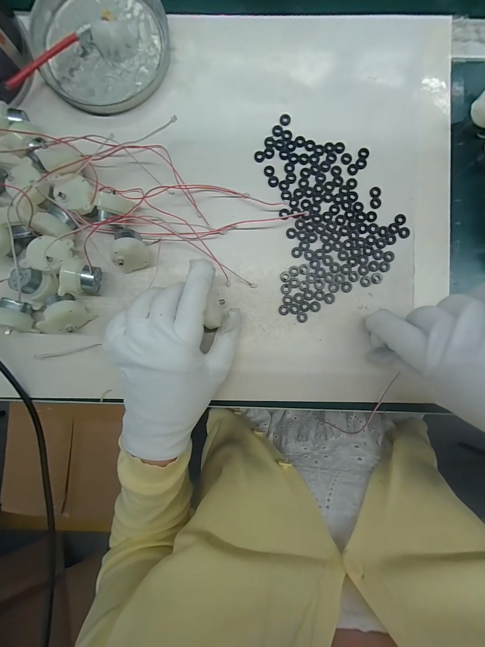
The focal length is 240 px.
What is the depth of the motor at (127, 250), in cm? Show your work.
Edge pixels: (129, 228), (129, 273)
True size ~ 4.2 cm
Size in the image = 273 - 228 = 45 px
Depth = focal length * true size / size in the image = 240 * 4.2 / 45 = 22.4 cm
